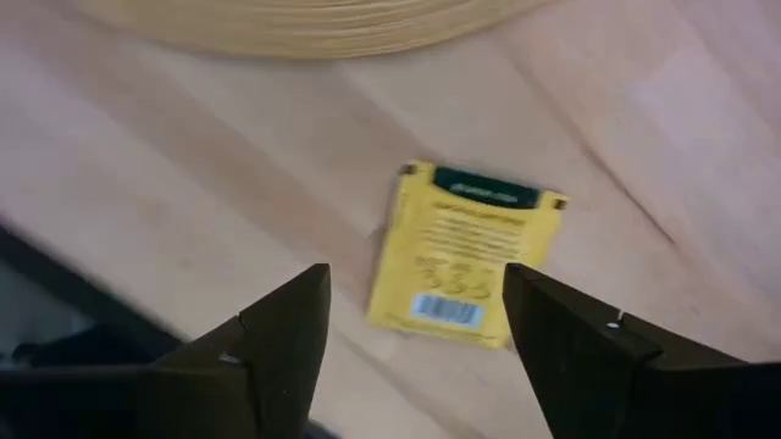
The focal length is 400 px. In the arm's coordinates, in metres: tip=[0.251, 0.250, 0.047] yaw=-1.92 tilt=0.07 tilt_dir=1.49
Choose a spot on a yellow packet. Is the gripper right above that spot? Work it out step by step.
Yellow packet: pixel (472, 221)
Going straight down, the gripper lands at: (423, 215)
Offset right in the picture ≈ 0.020 m
Offset up in the picture ≈ -0.002 m
Picture right, in the arm's axes = (cos(yaw), sin(yaw)) = (cos(-1.92), sin(-1.92)) = (-0.342, -0.940)
Picture up, in the arm's axes = (-sin(yaw), cos(yaw)) = (0.940, -0.342)
Move = offset right × picture right + offset up × picture up = 0.020 × (-0.342, -0.940) + (-0.002) × (0.940, -0.342) = (-0.009, -0.018) m
Target = tip + move = (0.251, 0.250) + (-0.009, -0.018) = (0.242, 0.232) m
Length of the move = √((-0.009)² + (-0.018)²) = 0.02012 m
Lined up (within 0.02 m)? 0.02012 ≥ 0.02, so no
